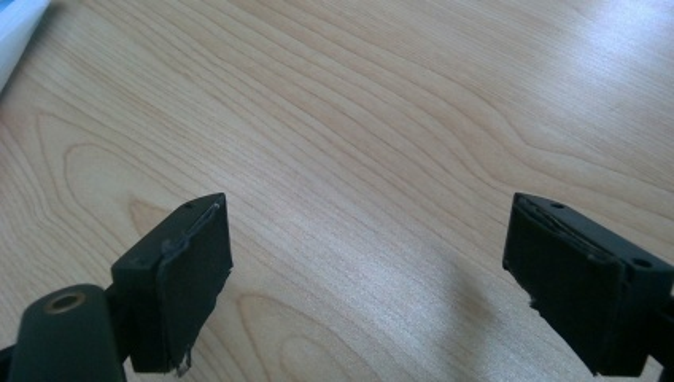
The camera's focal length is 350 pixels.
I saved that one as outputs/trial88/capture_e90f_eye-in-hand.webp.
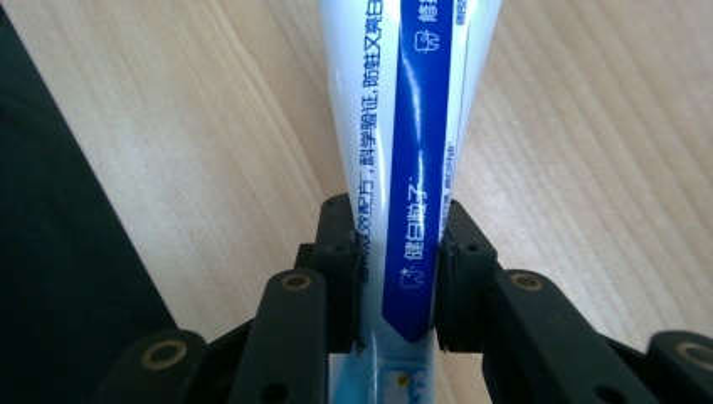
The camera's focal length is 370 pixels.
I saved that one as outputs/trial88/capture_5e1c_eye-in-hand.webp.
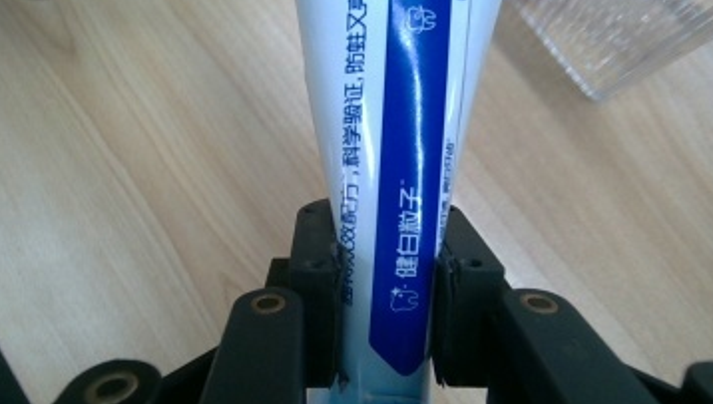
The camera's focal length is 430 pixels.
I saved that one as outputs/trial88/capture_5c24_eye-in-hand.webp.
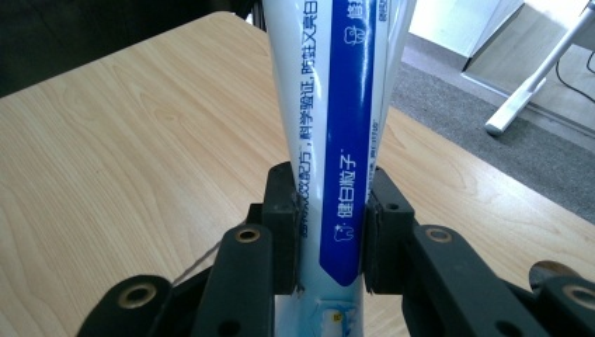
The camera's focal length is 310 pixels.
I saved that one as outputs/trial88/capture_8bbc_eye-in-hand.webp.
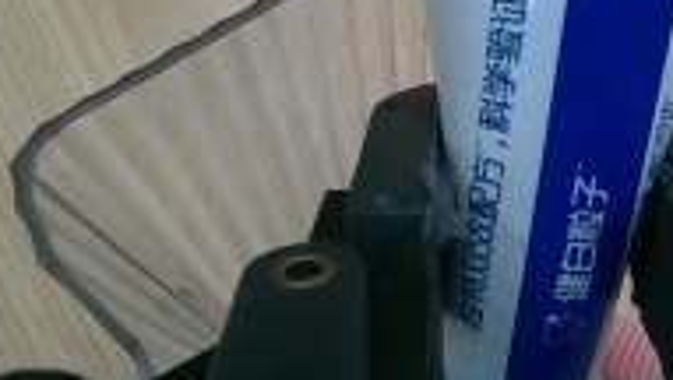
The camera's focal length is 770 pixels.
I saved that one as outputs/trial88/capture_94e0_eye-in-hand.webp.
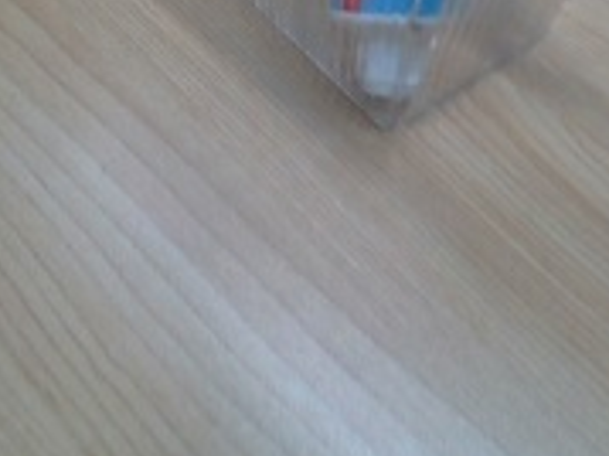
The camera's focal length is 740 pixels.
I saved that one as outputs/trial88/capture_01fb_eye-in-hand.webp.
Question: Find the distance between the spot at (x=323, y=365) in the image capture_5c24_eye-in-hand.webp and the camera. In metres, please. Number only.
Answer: 0.080

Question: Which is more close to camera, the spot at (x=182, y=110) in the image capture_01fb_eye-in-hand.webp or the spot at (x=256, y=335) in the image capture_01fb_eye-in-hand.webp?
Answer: spot at (x=256, y=335) in the image capture_01fb_eye-in-hand.webp

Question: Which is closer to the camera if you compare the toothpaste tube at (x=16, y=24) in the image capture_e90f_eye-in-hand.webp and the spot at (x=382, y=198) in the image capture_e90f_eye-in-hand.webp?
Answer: spot at (x=382, y=198) in the image capture_e90f_eye-in-hand.webp

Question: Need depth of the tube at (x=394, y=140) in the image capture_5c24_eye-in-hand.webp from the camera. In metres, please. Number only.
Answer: 0.078

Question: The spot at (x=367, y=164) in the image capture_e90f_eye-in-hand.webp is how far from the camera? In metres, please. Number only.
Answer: 0.139

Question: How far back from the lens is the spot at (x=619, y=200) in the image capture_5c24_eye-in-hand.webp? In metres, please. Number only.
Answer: 0.212

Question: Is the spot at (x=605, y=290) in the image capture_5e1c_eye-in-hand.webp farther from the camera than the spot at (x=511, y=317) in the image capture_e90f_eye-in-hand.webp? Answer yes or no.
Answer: yes

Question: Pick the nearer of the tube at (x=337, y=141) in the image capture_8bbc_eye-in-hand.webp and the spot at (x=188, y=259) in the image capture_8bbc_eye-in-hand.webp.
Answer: tube at (x=337, y=141) in the image capture_8bbc_eye-in-hand.webp

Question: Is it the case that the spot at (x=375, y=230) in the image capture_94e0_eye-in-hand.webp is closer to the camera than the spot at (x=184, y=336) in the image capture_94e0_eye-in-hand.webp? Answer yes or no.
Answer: yes

